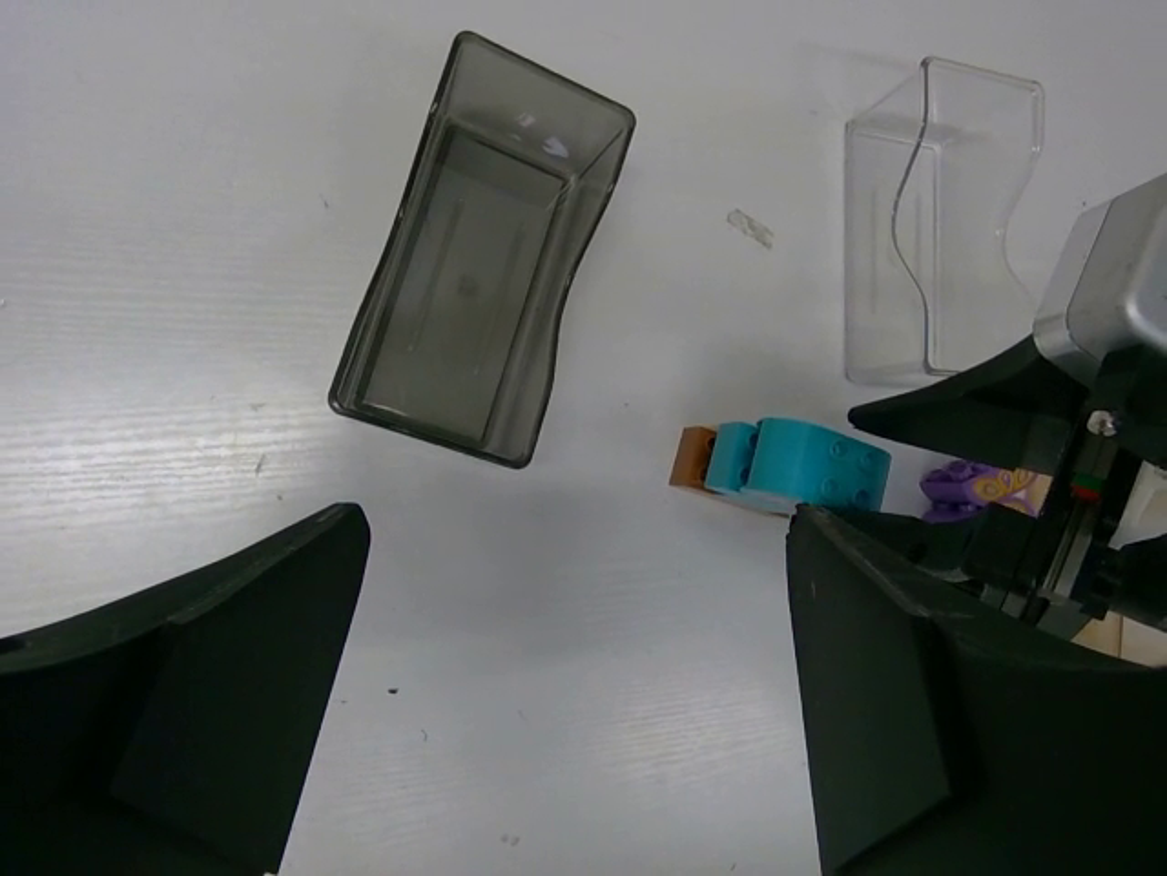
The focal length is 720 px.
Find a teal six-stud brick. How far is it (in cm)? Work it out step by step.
Position in the image: (775, 464)
Edge pixels: (713, 451), (885, 485)
Apparent size = √((885 − 713)² + (485 − 451)²) = 175 px
Actual size ≈ 7.5 cm
Depth = focal length × actual size / apparent size = 720 × 7.5 / 175 = 30.9 cm
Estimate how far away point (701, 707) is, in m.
0.375
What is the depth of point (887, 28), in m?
0.424
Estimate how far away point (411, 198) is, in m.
0.298
